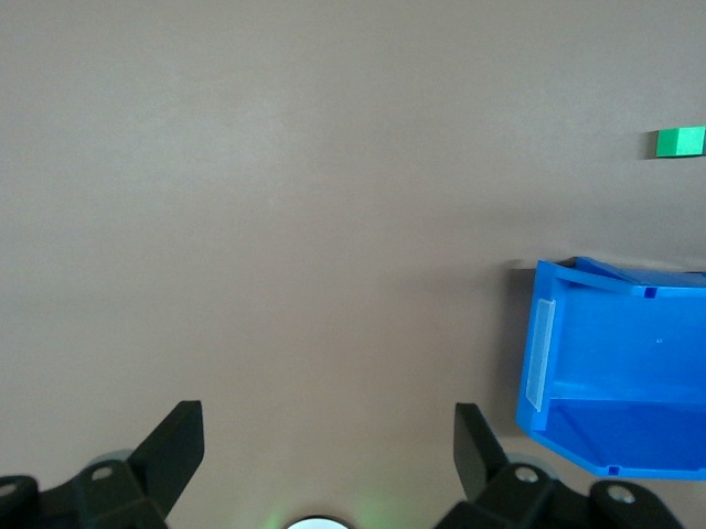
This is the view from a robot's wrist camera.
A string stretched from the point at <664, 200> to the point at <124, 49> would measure 29.2 in.
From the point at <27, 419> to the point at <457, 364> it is 26.6 in.
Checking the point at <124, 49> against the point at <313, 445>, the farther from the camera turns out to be the point at <313, 445>.
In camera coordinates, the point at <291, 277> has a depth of 23.9 in.
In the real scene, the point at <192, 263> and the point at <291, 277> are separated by 5.6 in, point to point.
